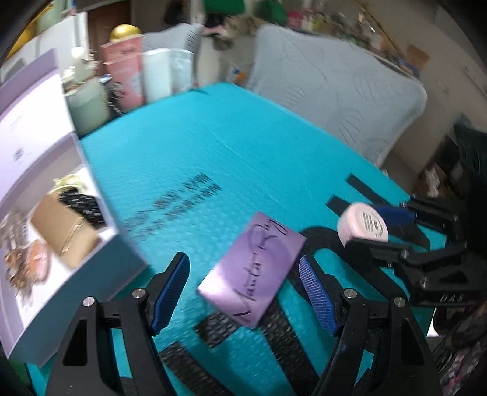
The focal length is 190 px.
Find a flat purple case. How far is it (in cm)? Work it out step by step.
Location: (254, 266)
Opposite edges: (226, 252), (281, 286)
Apparent size = √((281 - 226)² + (286 - 252)²) = 65 px
Real size ≈ 5.0 cm
Depth = focal length × real size / apparent size = 190 × 5.0 / 65 = 14.6 cm
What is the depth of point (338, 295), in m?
0.072
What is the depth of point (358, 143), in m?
0.314
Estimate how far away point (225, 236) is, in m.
0.168
